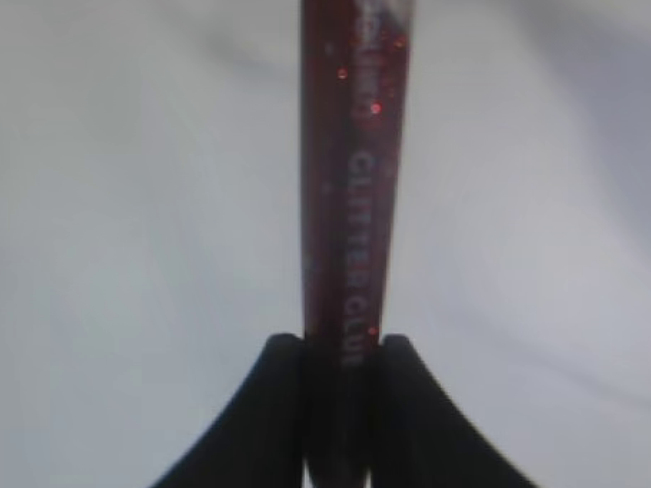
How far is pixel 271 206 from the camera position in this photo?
1.182 feet

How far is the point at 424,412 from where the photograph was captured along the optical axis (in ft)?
0.302

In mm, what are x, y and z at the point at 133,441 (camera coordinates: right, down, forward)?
(-87, 89, 326)

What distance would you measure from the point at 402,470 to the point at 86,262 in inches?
10.53

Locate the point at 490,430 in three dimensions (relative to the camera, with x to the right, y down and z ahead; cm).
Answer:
(9.0, 10.2, 39.5)

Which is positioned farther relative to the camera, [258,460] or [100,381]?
[100,381]

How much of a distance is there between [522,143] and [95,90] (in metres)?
0.246

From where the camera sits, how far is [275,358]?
0.353 ft

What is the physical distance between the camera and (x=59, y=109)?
1.072 ft

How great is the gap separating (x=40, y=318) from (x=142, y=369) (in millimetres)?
51

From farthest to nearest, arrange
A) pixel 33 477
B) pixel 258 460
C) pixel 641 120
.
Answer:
pixel 641 120 > pixel 33 477 > pixel 258 460

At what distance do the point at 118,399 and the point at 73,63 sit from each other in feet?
0.518

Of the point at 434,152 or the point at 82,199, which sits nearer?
the point at 82,199

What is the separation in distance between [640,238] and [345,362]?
39.4 cm

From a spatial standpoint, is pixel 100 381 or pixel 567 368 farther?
pixel 567 368

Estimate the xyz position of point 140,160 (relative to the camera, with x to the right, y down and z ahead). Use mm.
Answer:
(-89, -40, 338)

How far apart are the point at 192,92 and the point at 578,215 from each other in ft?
0.798

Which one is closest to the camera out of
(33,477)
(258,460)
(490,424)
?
(258,460)

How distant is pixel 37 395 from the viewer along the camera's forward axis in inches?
12.34

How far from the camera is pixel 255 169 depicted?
359 millimetres

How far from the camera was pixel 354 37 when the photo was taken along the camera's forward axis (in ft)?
0.271

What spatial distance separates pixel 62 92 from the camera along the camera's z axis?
32.8 centimetres

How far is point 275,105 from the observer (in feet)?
1.201
